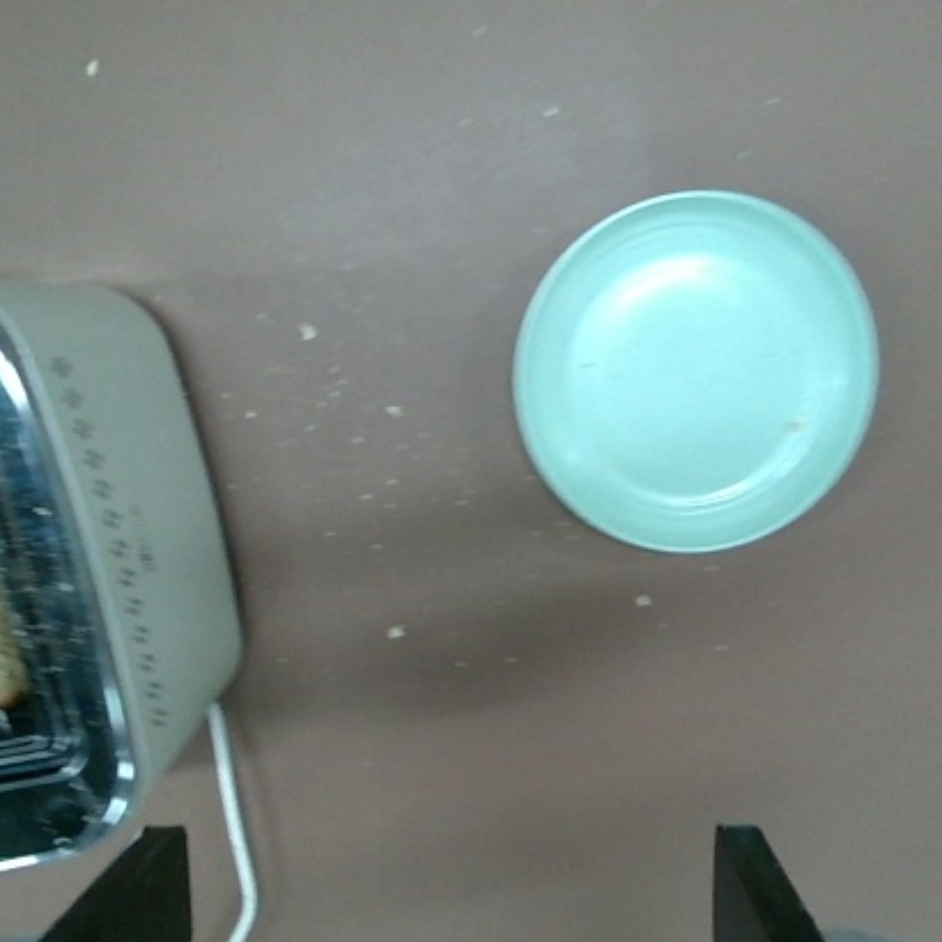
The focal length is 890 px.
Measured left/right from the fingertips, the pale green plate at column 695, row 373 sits 12 centimetres to the right.
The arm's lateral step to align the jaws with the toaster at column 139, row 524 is 16 centimetres to the left.
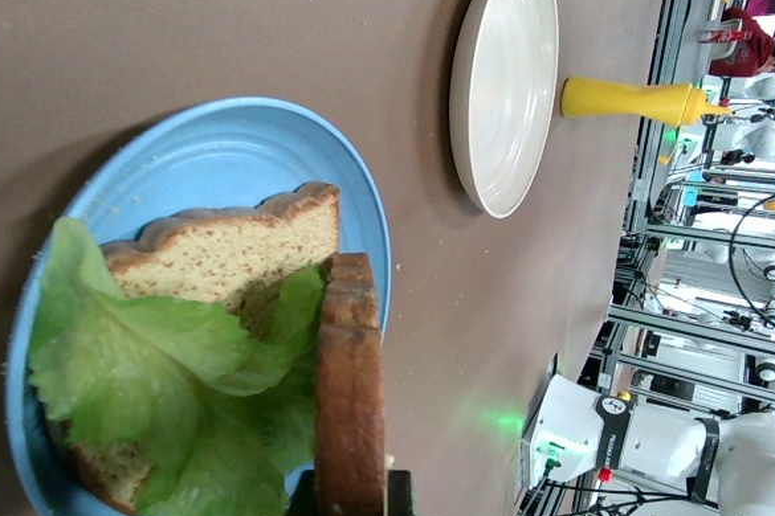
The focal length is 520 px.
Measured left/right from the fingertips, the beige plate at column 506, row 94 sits 12 centimetres to the right.
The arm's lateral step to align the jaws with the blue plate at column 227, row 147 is 6 centimetres to the left.
